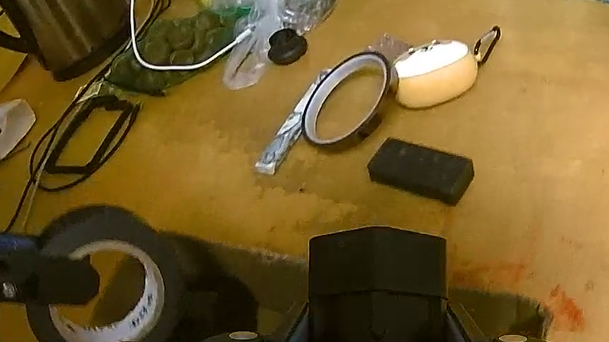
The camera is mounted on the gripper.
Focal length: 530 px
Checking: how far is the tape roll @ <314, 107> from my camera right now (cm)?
43.8
